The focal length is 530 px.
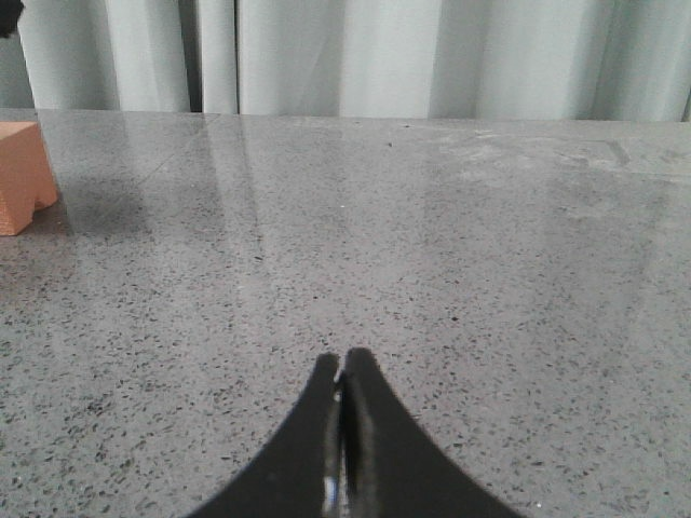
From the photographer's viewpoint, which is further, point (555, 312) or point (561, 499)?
point (555, 312)

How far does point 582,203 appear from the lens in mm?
411

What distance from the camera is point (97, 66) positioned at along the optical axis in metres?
0.676

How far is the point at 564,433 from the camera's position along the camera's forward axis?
207mm

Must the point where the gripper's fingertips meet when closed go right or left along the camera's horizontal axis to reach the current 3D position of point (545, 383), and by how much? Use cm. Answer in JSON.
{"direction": "right", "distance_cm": 8.5}

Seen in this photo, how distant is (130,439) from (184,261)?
139 mm

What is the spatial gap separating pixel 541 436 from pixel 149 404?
0.156 metres

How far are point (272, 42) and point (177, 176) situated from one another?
0.240 metres

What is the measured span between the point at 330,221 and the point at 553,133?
336 mm

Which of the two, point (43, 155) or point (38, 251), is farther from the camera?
point (43, 155)

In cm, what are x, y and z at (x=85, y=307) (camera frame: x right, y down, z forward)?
(-13.4, 3.2, 28.1)

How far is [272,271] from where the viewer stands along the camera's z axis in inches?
12.40

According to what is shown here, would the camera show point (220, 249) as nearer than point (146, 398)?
No

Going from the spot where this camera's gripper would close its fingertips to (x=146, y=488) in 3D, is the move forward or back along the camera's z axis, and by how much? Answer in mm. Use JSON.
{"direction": "forward", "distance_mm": 67}

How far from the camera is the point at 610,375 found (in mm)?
237

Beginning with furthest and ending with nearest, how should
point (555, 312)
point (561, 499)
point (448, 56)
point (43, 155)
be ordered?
1. point (448, 56)
2. point (43, 155)
3. point (555, 312)
4. point (561, 499)

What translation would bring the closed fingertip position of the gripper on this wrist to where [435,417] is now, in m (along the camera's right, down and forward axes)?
(0.035, 0.036, 0.097)

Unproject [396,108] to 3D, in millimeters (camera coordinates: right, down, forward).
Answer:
(67, -168, 648)

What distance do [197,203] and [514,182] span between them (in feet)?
0.857

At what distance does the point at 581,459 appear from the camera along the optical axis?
0.196 metres

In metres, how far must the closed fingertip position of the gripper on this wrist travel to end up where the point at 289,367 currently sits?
0.127

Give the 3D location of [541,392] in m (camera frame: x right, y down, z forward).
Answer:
(0.084, 0.062, 0.226)

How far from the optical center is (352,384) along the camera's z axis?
0.314ft

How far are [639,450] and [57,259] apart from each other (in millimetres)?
318

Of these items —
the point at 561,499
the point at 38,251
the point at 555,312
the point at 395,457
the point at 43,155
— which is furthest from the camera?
the point at 43,155

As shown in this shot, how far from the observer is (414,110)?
2.114 ft

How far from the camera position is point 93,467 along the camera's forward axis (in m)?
0.191
